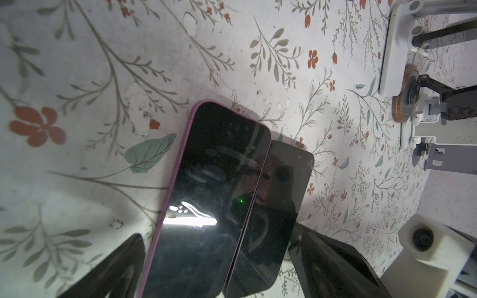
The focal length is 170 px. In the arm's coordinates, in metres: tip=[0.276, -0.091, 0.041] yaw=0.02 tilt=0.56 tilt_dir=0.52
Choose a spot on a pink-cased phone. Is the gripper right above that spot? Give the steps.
Pink-cased phone: pixel (164, 208)
Where the gripper would land: (202, 215)
Offset right in the picture ≈ -0.025 m
Offset up in the picture ≈ 0.011 m
Picture right, in the arm's axes = (cos(yaw), sin(yaw)) = (cos(0.02), sin(0.02)) = (1.000, 0.020)
Picture up, in the arm's axes = (-sin(yaw), cos(yaw)) = (-0.020, 1.000)
Move = offset right × picture right + offset up × picture up = -0.025 × (1.000, 0.020) + 0.011 × (-0.020, 1.000) = (-0.025, 0.010) m
Goal = tip + move = (0.276, -0.091) + (-0.025, 0.010) = (0.251, -0.081) m
Distance to move = √((-0.025)² + 0.010²) = 0.027 m
Lined up (within 0.02 m)? 0.027 ≥ 0.02, so no
